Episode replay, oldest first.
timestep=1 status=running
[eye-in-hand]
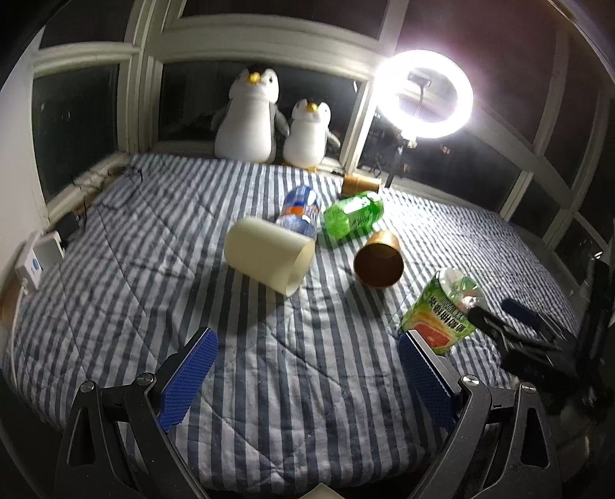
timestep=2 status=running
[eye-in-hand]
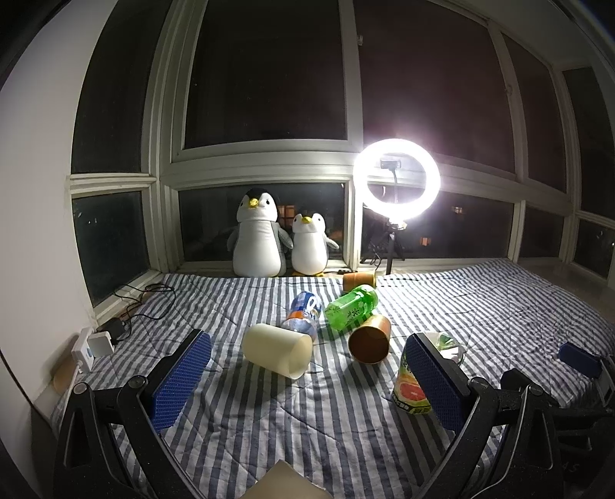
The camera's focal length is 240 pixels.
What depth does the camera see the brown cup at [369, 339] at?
39.7 centimeters
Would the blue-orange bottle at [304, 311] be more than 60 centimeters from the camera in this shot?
no
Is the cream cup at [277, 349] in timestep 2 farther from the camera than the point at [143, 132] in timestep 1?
no
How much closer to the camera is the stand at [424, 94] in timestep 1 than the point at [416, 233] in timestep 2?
37.7 centimeters
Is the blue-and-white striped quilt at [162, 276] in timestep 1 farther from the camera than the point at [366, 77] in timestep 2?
no
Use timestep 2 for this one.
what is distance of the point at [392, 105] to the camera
71.0 centimeters
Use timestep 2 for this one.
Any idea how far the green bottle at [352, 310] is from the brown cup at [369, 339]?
9.2 centimeters
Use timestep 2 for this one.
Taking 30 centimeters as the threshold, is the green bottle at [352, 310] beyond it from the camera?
yes
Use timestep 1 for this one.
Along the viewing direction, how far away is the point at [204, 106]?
58.9 centimeters
